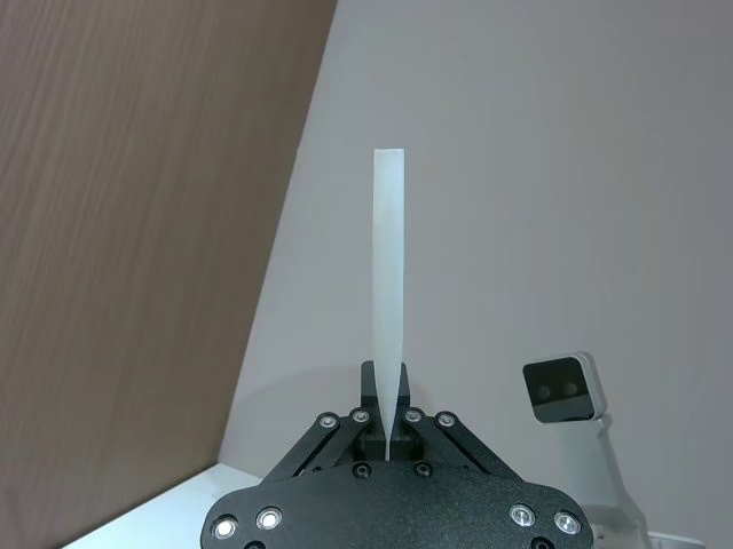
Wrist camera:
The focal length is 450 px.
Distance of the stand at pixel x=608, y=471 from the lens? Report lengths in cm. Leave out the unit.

28.3

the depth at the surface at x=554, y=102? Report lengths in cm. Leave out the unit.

68.8

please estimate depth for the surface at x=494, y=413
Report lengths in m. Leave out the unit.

0.685

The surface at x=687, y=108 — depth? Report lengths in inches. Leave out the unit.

25.2

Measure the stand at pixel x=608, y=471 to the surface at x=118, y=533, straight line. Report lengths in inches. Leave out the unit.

21.2

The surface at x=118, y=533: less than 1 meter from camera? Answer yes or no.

Yes.

